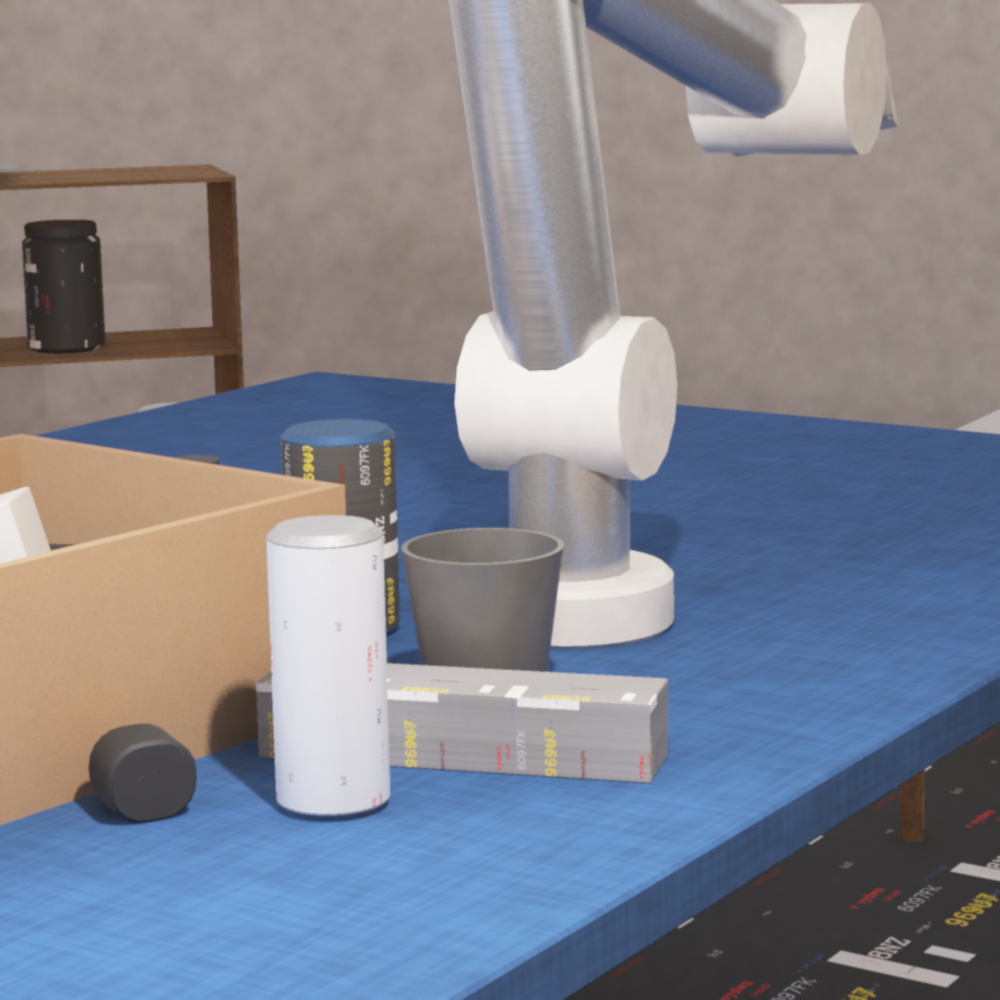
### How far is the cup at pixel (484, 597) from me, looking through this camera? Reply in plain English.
Estimated at 1.27 m.

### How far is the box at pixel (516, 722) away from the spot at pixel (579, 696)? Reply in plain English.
Roughly 0.03 m in a straight line.

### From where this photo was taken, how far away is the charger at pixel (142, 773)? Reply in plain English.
Roughly 1.16 m from the viewpoint.

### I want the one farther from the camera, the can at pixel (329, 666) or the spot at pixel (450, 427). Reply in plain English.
I'd go with the spot at pixel (450, 427).

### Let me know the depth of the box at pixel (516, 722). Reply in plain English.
The box at pixel (516, 722) sits about 1.22 m away.

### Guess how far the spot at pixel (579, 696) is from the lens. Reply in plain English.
1.21 m, roughly.

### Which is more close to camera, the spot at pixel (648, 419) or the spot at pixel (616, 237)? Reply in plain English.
It looks like the spot at pixel (648, 419) is nearer.

